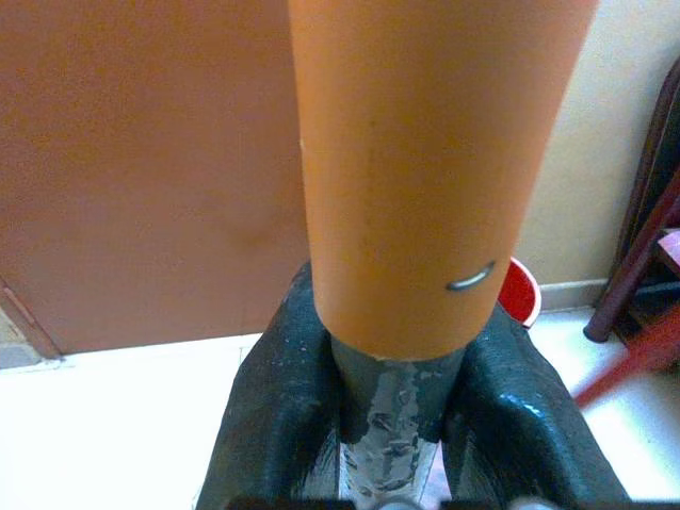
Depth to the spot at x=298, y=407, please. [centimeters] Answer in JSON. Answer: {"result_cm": 5.9}
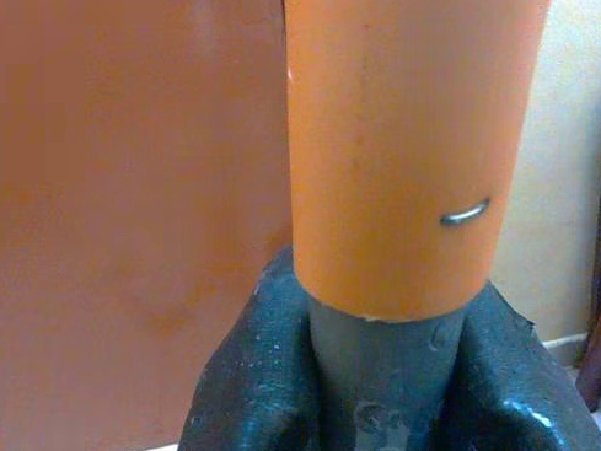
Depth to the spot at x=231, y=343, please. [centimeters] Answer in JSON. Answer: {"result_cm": 6.8}
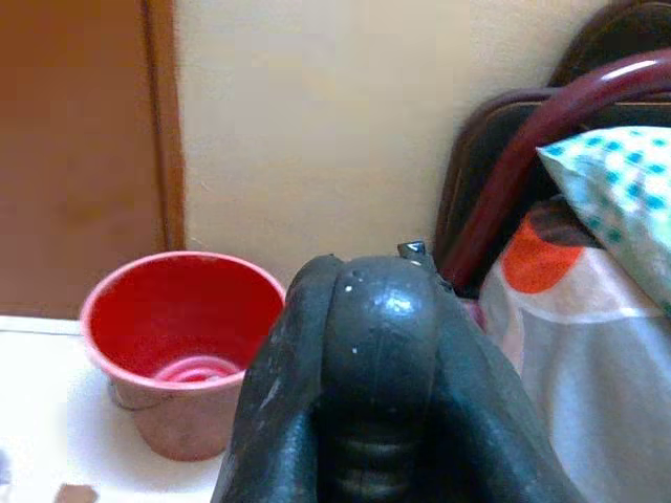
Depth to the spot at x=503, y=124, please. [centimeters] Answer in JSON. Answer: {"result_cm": 56.9}
